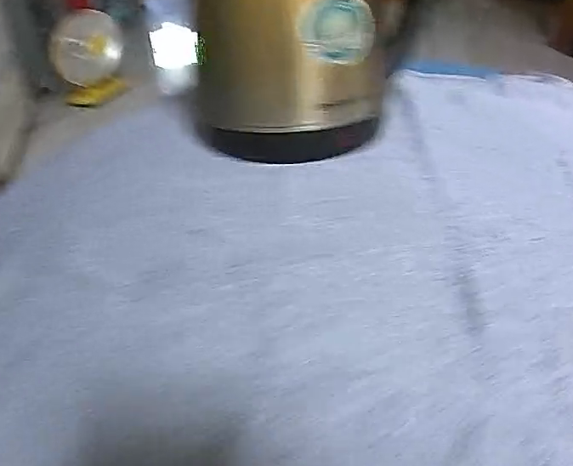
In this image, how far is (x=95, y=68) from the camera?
218.7 centimetres

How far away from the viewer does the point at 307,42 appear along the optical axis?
13.78 inches

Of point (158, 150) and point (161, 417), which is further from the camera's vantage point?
point (158, 150)

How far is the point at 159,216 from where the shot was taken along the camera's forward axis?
359 millimetres

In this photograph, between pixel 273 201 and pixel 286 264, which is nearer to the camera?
pixel 286 264

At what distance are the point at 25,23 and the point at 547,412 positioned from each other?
284.9 centimetres

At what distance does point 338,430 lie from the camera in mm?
217

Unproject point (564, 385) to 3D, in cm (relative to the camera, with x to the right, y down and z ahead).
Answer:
(14.1, 6.9, 22.8)

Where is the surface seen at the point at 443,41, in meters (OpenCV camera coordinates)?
(0.861, -1.154, 2.795)

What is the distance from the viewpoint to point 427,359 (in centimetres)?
24.6

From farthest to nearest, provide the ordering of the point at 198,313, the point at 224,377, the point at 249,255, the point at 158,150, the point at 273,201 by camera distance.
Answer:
the point at 158,150
the point at 273,201
the point at 249,255
the point at 198,313
the point at 224,377

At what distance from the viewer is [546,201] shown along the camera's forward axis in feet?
1.169

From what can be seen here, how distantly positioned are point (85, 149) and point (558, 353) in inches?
16.65

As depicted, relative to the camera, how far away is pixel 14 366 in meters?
0.262

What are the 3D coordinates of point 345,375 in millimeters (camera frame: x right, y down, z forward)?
(28, 68, 242)

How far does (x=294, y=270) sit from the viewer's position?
30.4 cm

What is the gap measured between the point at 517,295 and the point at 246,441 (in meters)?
0.174

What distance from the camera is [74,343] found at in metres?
0.271

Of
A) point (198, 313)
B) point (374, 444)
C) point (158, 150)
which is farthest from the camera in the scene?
point (158, 150)

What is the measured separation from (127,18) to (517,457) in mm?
4131

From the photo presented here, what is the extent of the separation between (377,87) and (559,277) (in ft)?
0.669

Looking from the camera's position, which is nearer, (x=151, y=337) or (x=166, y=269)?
(x=151, y=337)

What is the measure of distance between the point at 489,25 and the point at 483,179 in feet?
11.035
